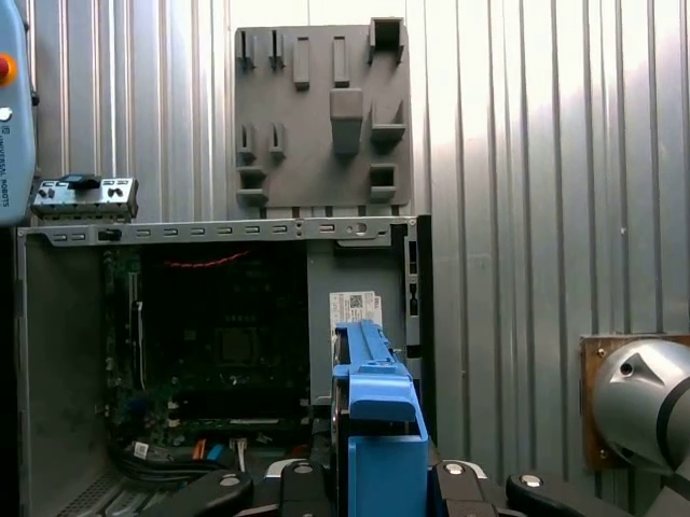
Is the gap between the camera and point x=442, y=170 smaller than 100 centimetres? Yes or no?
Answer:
Yes.
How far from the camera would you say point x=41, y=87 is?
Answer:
51.8 centimetres.
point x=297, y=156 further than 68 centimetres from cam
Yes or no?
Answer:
No.
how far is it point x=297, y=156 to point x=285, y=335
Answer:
21.1 centimetres.
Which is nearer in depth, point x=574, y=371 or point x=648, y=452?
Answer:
Point x=648, y=452.
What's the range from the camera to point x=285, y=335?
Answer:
49.4 centimetres.
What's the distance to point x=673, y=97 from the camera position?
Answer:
51.5 centimetres.
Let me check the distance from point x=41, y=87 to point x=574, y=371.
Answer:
73.7 centimetres.
